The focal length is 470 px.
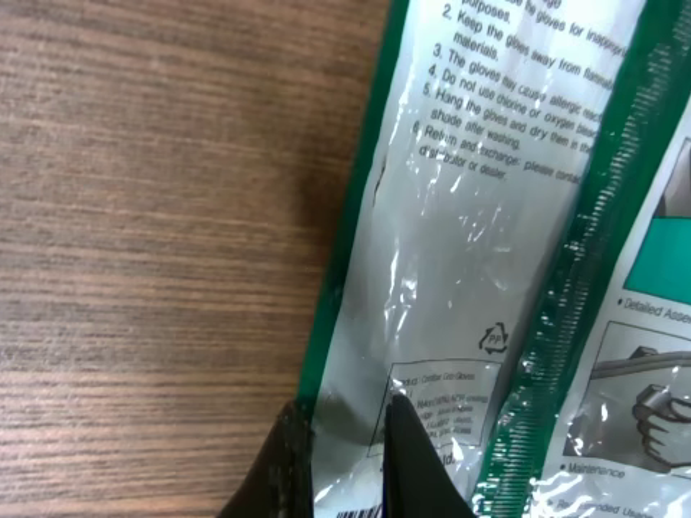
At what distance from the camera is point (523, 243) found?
0.103m

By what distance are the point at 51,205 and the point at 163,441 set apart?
0.056 metres

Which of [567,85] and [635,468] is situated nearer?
[567,85]

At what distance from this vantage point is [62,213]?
9.1cm

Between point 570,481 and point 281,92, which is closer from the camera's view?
point 281,92

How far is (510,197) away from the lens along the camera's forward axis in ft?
0.325

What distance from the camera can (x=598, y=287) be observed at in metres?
0.110

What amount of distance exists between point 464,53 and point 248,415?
0.091 metres

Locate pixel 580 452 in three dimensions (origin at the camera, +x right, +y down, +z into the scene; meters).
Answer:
(0.062, 0.051, 0.120)

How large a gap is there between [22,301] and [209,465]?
54 mm

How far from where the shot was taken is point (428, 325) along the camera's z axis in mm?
101

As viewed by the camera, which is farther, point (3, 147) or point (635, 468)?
point (635, 468)

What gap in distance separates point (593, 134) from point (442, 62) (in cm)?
3.9

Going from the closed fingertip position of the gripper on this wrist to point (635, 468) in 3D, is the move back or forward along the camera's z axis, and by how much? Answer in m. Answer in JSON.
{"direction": "forward", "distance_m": 0.029}

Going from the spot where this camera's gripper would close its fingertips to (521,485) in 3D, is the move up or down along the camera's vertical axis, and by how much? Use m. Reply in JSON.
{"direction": "down", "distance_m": 0.024}

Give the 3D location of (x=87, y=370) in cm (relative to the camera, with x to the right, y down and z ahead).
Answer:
(-5.4, 2.3, 9.9)

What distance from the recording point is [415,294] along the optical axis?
99mm

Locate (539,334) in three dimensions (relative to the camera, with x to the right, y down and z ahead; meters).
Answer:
(0.046, 0.018, 0.110)

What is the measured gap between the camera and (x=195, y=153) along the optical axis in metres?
0.093

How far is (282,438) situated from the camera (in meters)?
0.073

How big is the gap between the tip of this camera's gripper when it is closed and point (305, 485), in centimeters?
3.1

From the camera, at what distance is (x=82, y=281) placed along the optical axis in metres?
0.094

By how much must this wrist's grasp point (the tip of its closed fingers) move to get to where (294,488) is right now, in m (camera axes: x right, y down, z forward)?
(-0.009, -0.003, -0.032)

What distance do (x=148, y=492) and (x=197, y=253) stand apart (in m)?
0.058
